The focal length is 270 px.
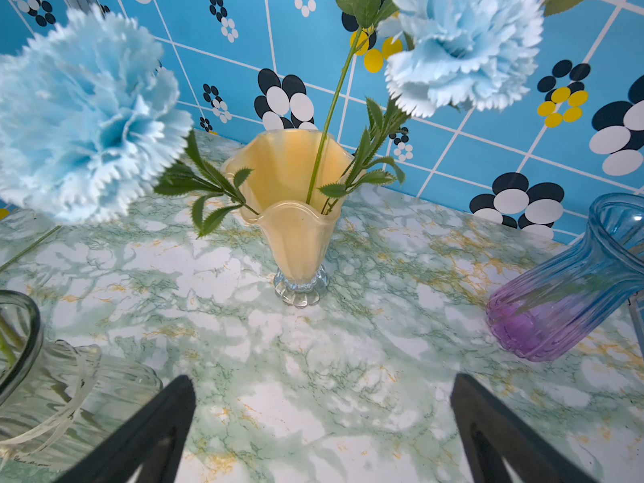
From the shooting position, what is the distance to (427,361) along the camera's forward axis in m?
0.40

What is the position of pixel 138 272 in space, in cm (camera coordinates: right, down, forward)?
(-31.1, 4.8, 44.9)

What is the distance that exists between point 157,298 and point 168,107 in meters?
0.42

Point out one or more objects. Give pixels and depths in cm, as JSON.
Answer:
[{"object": "yellow vase", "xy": [293, 234], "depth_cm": 28.2}, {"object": "blue-purple vase", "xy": [584, 288], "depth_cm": 30.9}]

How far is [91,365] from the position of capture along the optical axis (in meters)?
0.24

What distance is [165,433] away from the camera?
0.262 feet

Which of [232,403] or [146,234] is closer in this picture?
[232,403]

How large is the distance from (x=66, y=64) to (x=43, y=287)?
1.692 ft

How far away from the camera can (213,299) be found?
1.414 ft

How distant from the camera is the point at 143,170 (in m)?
0.08

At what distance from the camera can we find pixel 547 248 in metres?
0.55

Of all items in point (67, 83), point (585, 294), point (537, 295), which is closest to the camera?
point (67, 83)

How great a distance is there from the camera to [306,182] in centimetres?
36.1

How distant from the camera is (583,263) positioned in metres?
0.30

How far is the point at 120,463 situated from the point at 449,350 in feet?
1.43

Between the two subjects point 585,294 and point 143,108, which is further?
point 585,294

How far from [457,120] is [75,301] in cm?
68.0

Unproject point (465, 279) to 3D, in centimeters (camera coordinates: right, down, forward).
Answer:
(25.5, 6.4, 48.9)
